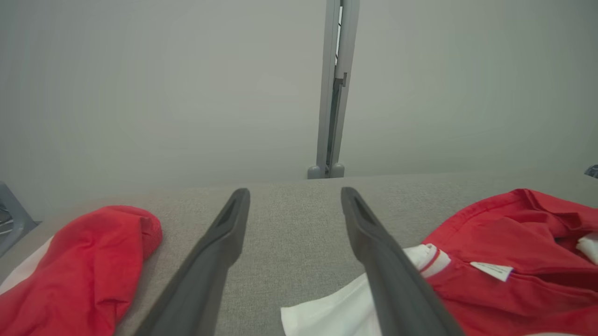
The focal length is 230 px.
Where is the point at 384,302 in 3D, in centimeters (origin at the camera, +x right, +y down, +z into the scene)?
(2.4, 3.5, 6.3)

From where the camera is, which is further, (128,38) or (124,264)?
(128,38)

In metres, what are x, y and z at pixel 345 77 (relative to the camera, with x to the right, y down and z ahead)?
(0.120, -0.257, 0.582)

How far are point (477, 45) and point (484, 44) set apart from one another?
20 millimetres

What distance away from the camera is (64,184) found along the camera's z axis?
656mm

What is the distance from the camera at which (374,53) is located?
1.817ft

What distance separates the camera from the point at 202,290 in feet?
0.200

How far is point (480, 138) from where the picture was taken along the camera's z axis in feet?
2.308

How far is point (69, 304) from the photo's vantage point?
0.180 meters

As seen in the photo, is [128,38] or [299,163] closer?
[128,38]

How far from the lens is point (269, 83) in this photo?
564 mm

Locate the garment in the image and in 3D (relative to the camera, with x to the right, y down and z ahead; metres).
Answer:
(513, 262), at (0.188, 0.074, 0.193)

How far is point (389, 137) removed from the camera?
681 millimetres

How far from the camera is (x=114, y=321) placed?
0.606 ft

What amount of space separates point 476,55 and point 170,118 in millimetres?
805

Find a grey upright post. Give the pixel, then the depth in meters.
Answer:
(327,93), 0.595 meters

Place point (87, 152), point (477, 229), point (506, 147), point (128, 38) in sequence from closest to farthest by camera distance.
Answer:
point (477, 229)
point (128, 38)
point (87, 152)
point (506, 147)

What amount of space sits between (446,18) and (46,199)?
123.4 cm

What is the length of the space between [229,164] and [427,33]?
61.3cm
